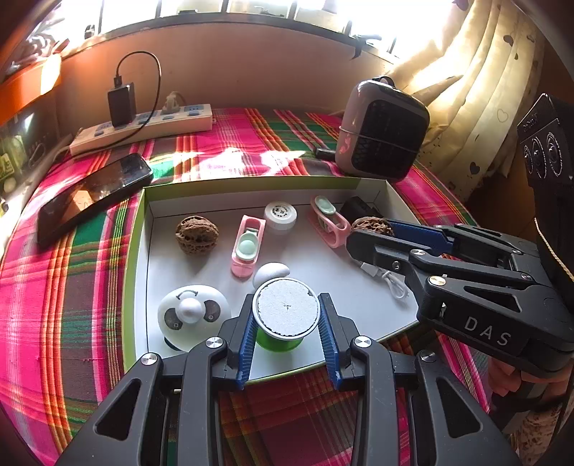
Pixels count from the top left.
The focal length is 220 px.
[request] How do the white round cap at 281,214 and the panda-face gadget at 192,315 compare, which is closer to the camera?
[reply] the panda-face gadget
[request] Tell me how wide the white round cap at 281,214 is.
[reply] about 2.6 centimeters
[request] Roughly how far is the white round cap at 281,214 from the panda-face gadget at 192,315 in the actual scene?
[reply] about 10.3 centimeters
